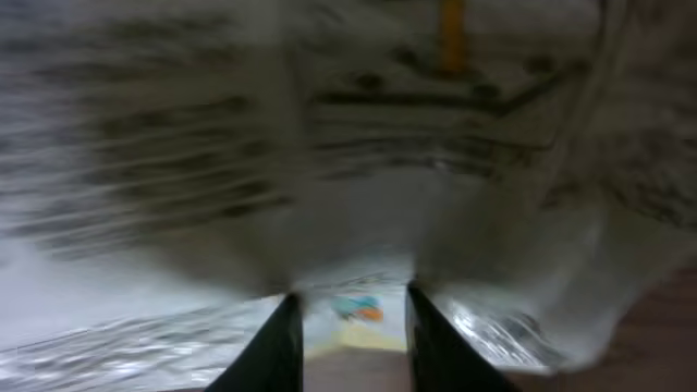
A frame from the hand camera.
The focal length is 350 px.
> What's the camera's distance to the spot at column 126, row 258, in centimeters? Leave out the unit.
8.5
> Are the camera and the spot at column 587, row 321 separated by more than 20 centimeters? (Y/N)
N
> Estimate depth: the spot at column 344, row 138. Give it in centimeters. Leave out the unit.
7.6
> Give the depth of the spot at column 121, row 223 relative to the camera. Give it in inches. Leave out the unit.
3.1
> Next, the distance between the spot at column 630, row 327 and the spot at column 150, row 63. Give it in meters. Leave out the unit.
0.171
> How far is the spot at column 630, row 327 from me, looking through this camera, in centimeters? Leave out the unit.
13.0
